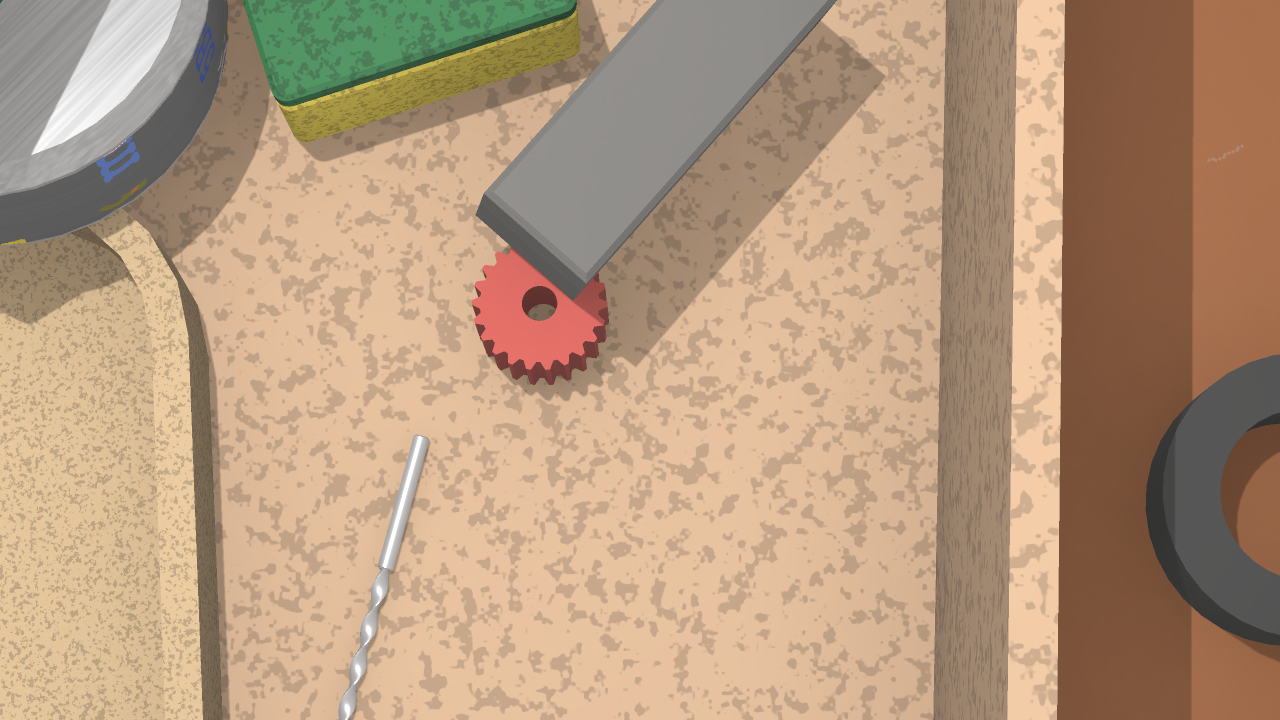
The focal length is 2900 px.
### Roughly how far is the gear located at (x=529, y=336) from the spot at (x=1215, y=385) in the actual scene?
~12.8 centimetres

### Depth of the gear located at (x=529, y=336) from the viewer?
I'd say 53.9 centimetres.

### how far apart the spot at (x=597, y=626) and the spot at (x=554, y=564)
1.4 centimetres

